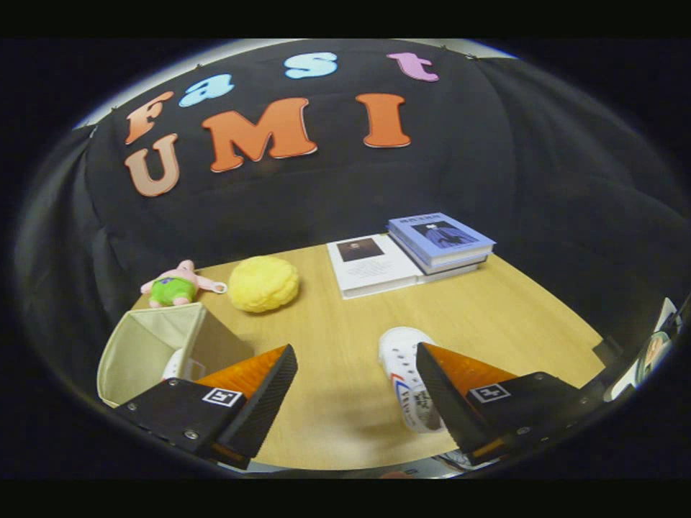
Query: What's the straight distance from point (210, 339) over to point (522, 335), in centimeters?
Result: 47.7 cm.
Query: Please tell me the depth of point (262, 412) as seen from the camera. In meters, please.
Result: 0.077 m.
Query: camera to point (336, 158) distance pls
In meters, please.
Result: 0.718 m.
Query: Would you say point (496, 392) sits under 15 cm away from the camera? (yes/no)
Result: Yes.
